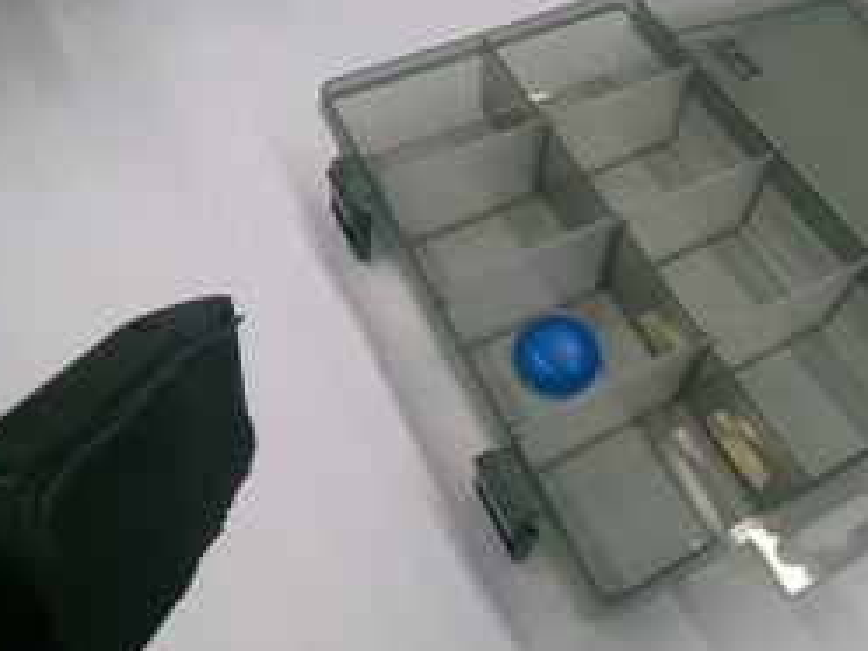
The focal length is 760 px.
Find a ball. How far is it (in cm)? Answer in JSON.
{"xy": [558, 351], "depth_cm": 24.9}
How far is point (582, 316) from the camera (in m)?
0.268
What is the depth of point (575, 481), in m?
0.238
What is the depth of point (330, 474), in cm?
23.6
